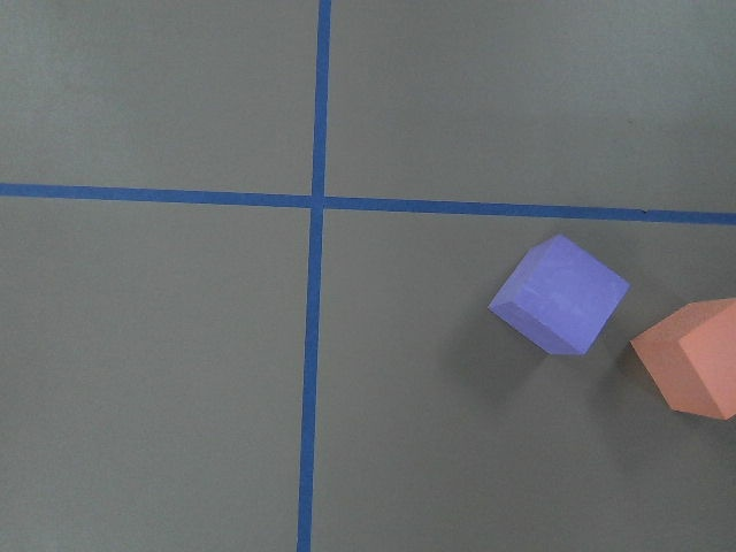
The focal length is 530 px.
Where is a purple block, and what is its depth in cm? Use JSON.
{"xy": [560, 296], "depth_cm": 36.0}
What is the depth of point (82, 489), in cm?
38.3
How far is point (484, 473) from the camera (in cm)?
40.1
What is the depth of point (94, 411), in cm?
39.0
